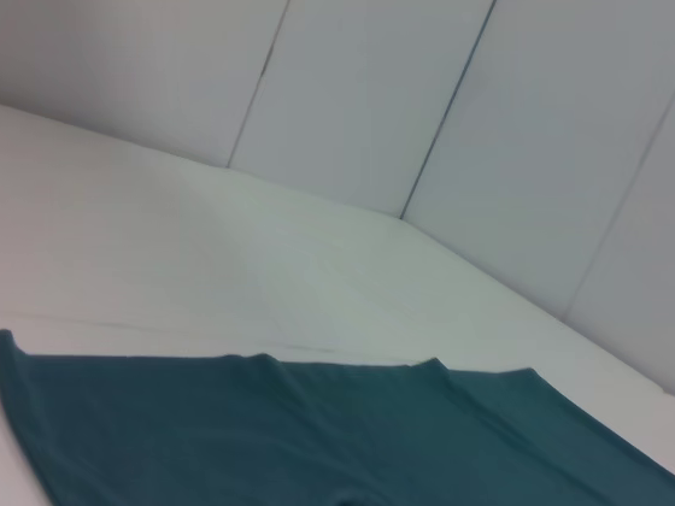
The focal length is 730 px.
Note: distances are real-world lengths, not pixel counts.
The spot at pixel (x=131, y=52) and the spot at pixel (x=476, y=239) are 63.7 centimeters apart.
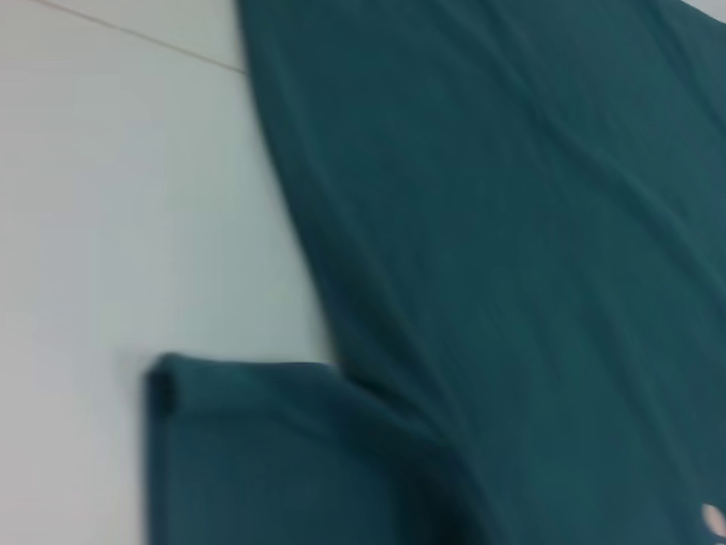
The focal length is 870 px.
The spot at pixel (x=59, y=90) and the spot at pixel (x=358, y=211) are 12.2 centimeters apart.
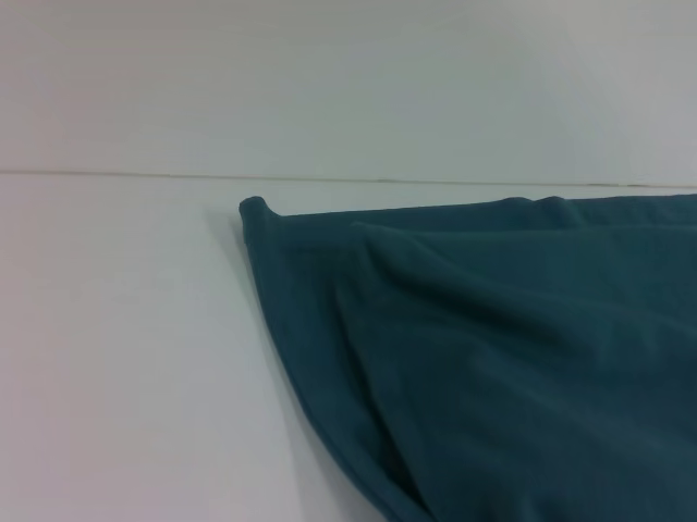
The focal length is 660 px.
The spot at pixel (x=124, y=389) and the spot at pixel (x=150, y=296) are 4.6 centimeters apart.
